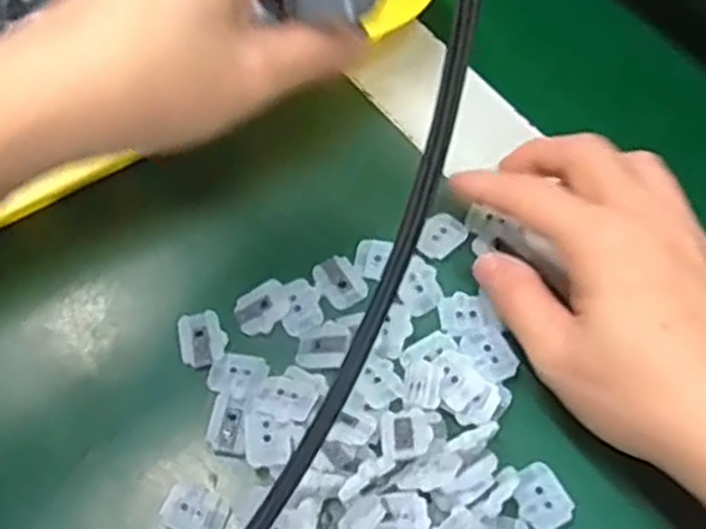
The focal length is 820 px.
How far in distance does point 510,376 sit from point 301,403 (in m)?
0.076

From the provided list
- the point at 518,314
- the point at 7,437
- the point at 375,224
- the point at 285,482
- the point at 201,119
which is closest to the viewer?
the point at 285,482

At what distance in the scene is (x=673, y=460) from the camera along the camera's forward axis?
240mm

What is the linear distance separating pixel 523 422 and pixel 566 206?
81mm

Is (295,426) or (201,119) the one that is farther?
(295,426)

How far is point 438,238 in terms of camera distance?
0.333 metres

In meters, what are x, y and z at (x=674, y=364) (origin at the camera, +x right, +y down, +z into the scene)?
(0.094, 0.029, 0.243)

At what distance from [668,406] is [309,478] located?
11.6 cm

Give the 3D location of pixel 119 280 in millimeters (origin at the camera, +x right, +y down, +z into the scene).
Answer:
(-101, 7, 354)

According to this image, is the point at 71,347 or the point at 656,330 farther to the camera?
the point at 71,347

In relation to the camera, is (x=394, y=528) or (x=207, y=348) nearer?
(x=394, y=528)

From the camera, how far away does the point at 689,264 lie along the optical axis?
25.6 centimetres

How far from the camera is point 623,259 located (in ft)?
0.841

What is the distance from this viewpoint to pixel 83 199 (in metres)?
0.355

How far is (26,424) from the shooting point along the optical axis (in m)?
0.325

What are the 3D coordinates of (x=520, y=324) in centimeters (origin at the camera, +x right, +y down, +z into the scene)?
(5.8, 2.1, 28.5)

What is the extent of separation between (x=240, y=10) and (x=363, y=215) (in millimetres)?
144

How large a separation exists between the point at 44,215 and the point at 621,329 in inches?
9.34

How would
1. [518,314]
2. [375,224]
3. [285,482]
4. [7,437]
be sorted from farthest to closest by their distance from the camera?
[375,224] → [7,437] → [518,314] → [285,482]

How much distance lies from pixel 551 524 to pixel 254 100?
0.170 meters

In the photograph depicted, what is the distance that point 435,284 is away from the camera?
0.321 meters

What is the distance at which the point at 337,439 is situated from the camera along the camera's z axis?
0.282 metres

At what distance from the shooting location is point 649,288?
251 mm
